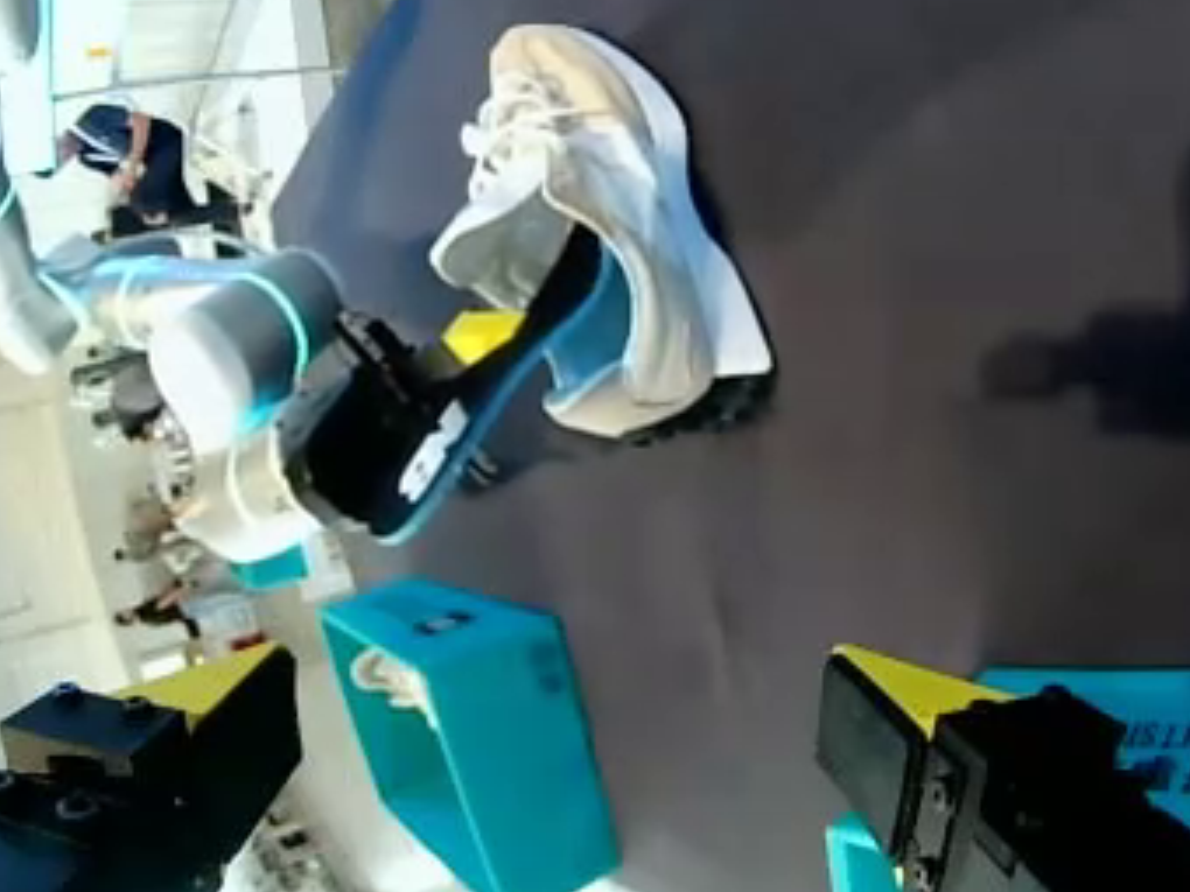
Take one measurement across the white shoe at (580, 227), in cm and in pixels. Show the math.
Physical span: about 14.9 cm
Edge pixels: (445, 279), (687, 187)
Apparent span = sqrt((687 - 445)^2 + (279 - 187)^2) = 259 px
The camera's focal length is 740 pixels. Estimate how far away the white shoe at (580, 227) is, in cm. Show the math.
Depth = focal length * physical span / apparent span = 740 * 14.9 / 259 = 42.6 cm
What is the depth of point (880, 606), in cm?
36.5
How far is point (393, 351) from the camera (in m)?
0.417
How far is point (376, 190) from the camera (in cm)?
81.8
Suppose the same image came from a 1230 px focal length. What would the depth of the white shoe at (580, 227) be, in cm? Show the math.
Depth = focal length * physical span / apparent span = 1230 * 14.9 / 259 = 70.8 cm
